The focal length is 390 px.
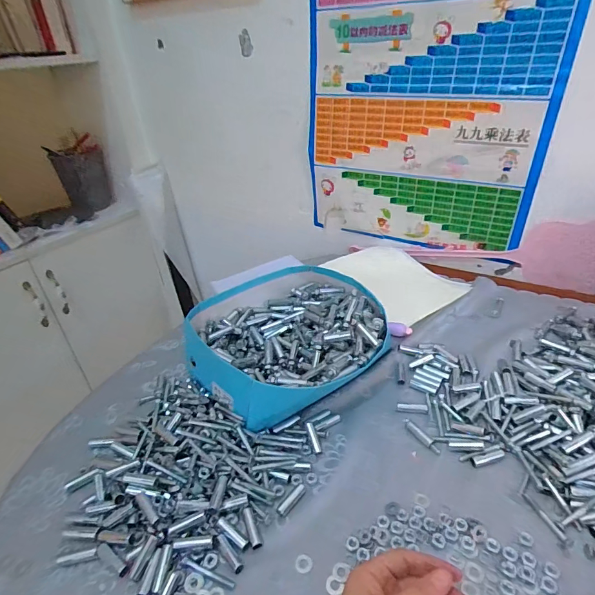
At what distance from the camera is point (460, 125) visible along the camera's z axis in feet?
2.34

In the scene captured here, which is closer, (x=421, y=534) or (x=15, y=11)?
(x=421, y=534)

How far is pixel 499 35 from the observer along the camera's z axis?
0.62m

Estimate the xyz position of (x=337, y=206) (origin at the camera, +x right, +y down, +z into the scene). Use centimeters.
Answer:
(9.7, -21.9, 93.2)

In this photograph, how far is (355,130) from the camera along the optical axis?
2.696ft

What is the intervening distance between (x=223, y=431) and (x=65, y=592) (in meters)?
0.21

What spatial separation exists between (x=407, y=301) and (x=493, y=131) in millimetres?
338

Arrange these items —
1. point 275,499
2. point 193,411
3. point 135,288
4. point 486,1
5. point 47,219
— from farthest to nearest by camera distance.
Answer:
point 135,288 > point 47,219 > point 486,1 > point 193,411 > point 275,499

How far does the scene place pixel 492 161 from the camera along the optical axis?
714 mm

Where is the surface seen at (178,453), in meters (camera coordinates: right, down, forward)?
(-0.143, 0.189, 0.469)

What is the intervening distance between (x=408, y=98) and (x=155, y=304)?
113.5 centimetres

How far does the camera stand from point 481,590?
35.0 cm

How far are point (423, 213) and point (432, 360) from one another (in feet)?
1.23

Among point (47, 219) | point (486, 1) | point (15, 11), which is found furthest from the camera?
point (47, 219)

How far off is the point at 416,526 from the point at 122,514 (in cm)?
31.2

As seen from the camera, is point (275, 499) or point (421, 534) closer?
point (421, 534)

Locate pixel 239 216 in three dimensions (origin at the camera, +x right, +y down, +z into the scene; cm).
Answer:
(-20.1, -27.9, 134.2)

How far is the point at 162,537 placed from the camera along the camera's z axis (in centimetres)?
39.7

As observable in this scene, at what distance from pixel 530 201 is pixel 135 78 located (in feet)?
3.43

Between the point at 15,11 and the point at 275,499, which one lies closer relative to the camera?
the point at 275,499

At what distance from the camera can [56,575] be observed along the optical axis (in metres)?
0.39

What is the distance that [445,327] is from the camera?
2.146 feet

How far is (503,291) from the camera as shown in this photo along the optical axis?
0.74m
